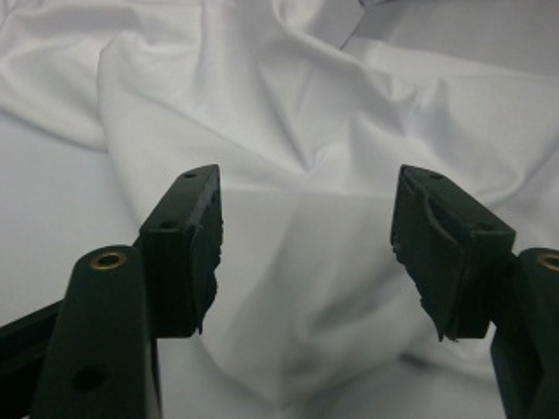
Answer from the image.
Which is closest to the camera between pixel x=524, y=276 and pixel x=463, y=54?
Pixel x=524, y=276.
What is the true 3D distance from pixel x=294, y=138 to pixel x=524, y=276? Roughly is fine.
118 mm.
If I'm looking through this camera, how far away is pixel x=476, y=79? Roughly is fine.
182 mm.
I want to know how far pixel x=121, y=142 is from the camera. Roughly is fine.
173 mm.
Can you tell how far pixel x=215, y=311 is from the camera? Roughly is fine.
134 mm.
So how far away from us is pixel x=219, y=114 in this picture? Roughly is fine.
181 mm.
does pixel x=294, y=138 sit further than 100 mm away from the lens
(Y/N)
Y.
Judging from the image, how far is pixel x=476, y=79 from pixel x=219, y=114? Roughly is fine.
125 mm.
